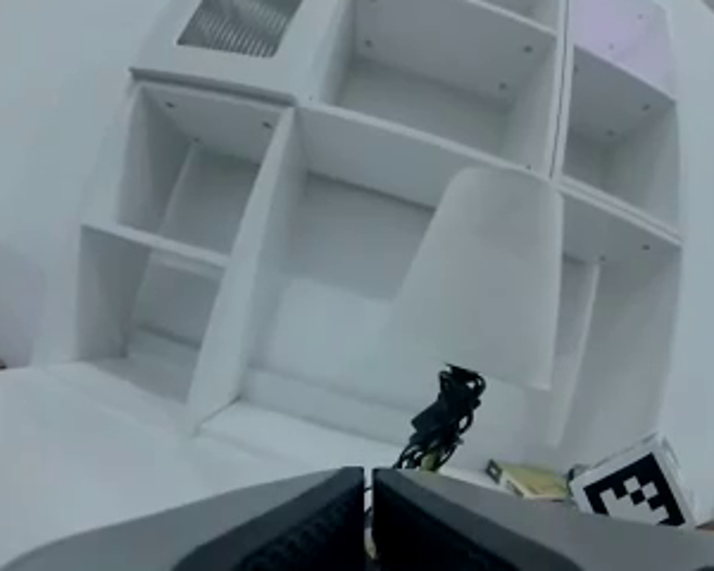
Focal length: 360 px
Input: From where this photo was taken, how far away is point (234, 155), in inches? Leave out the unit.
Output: 28.1
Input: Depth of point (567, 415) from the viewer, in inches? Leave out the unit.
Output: 27.3
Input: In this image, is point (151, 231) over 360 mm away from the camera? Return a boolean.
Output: True
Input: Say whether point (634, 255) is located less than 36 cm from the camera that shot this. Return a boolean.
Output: False
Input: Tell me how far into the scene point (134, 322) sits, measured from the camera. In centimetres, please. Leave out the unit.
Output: 67.5
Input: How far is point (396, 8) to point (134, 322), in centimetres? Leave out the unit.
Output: 81.2
